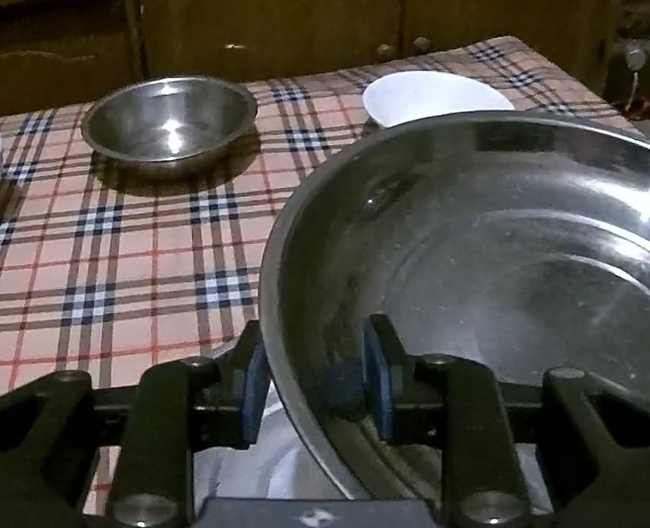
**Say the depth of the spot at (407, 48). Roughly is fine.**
827 millimetres

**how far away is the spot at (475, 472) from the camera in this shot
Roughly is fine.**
70 millimetres

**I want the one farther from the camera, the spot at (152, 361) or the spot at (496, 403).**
the spot at (152, 361)

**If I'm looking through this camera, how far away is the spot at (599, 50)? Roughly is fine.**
882 millimetres

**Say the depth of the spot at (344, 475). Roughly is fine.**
117 millimetres

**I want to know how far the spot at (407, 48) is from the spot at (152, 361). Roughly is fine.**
640 millimetres

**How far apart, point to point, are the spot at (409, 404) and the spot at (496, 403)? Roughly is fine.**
17 millimetres

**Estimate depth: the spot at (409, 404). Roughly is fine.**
100 millimetres

